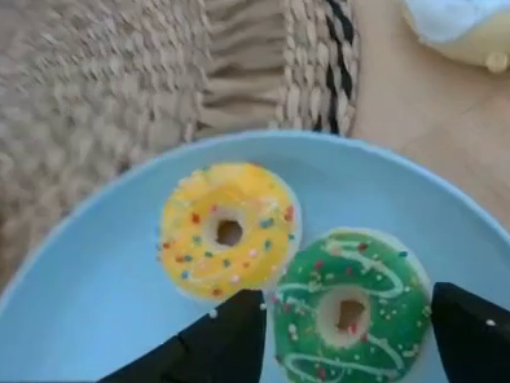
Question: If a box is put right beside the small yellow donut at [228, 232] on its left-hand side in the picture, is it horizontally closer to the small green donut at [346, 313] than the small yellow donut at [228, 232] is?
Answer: no

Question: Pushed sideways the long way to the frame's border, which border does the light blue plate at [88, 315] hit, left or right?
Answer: right

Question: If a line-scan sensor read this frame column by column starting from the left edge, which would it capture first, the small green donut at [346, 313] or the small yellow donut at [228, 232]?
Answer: the small yellow donut

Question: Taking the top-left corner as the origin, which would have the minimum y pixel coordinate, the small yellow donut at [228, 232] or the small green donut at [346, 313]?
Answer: the small yellow donut

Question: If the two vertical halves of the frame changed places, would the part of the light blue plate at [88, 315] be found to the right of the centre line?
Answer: yes

